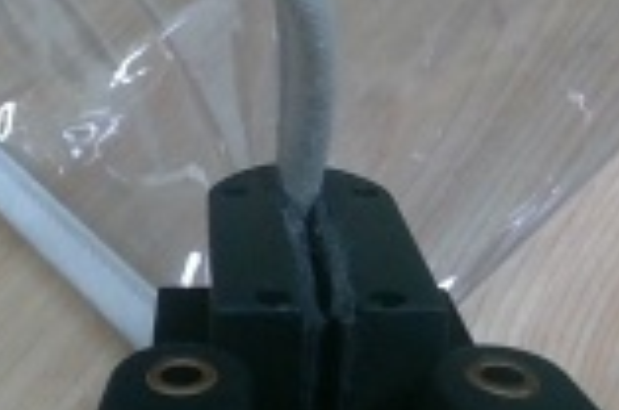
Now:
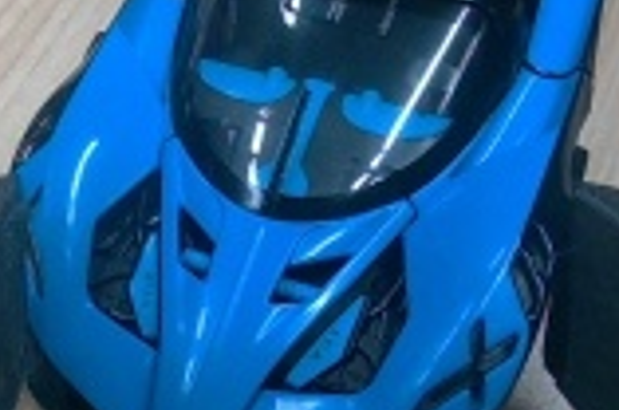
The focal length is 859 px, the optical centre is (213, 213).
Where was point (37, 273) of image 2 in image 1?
out of view
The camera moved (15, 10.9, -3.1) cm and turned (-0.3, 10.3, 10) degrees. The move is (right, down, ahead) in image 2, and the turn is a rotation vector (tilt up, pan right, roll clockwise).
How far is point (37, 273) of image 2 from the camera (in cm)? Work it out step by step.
Match in image 1: out of view, so can't triangulate
Depth by eye ≈ 9.3 cm
